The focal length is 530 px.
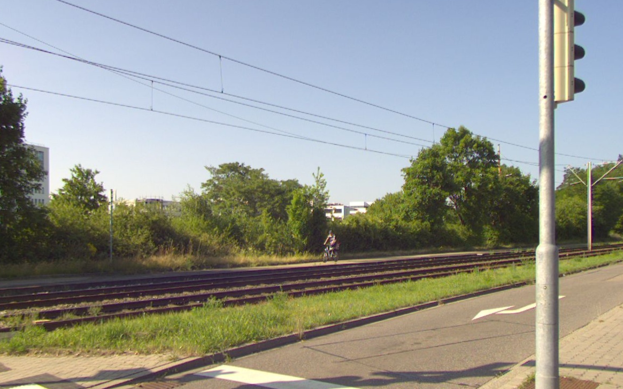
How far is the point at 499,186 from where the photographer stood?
52.5m

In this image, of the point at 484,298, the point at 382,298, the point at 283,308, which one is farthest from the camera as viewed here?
the point at 484,298

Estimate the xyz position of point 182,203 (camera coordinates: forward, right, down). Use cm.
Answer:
(3225, -799, 57)

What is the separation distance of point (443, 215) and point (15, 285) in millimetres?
38841

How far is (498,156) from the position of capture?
5411 centimetres

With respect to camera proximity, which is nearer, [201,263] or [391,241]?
[201,263]

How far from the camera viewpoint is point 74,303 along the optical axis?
43.1 feet

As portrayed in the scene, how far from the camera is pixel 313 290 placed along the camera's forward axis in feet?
50.4

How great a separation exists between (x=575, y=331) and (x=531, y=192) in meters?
63.6

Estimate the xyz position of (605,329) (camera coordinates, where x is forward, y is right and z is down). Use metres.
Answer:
(7.70, 4.01, 1.81)

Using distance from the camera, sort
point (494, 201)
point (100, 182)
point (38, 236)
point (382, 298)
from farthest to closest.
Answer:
point (494, 201)
point (100, 182)
point (38, 236)
point (382, 298)

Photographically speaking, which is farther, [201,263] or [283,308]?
[201,263]

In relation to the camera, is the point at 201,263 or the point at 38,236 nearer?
the point at 38,236

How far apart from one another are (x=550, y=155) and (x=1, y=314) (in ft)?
33.9

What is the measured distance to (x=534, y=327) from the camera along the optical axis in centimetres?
858

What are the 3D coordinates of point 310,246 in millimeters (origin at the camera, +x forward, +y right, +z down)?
(35288, -120, 3329)

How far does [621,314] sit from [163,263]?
20275mm

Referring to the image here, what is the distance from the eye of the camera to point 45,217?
898 inches

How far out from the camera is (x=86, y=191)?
43080 millimetres

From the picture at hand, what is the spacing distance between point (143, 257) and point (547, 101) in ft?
74.5

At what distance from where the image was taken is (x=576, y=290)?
46.2 feet

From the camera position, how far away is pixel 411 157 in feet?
164

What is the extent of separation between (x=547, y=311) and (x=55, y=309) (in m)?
10.6
